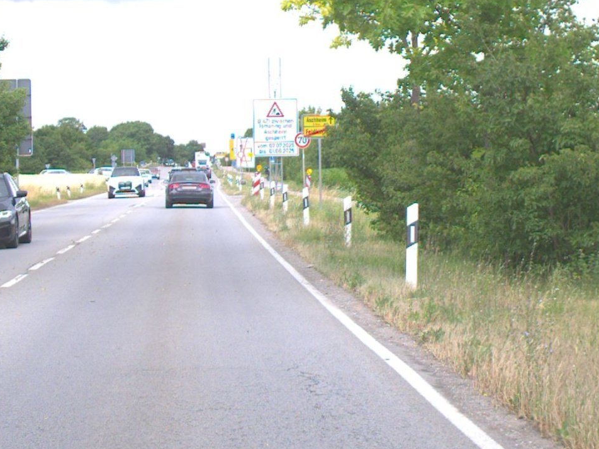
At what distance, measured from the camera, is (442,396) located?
14.1 meters

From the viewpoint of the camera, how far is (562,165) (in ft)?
77.3

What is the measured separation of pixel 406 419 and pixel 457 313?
599cm

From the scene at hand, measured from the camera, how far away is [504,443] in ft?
38.6

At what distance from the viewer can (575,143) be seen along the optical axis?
24016 mm

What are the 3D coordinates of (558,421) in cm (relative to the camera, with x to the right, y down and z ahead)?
(142, 107, 1194)

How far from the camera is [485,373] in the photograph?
1508cm

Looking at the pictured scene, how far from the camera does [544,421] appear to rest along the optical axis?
12.4 meters

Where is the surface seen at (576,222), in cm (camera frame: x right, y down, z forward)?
(308, -2, 2421)

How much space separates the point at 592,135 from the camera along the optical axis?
2376 cm

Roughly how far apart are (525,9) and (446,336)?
35.0 ft

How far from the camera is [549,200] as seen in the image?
2361cm

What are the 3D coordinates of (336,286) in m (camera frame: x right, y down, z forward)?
(0.45, 0.76, 26.74)

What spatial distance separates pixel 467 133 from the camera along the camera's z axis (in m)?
29.8

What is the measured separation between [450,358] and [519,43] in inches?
354
